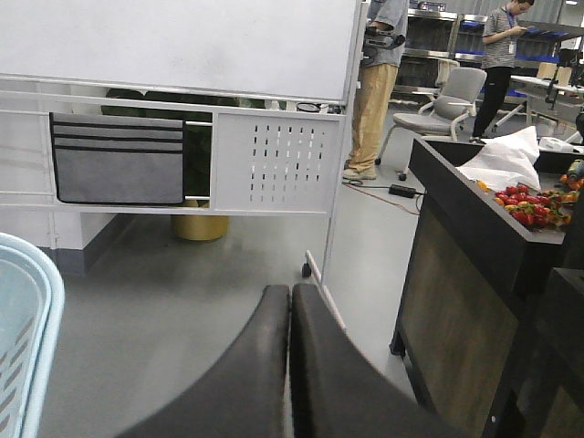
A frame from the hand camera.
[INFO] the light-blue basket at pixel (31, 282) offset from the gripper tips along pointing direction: 6.8 inches
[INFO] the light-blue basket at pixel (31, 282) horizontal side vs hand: Left
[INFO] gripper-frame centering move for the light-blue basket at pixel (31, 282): 6.9 inches left / 3.6 inches down
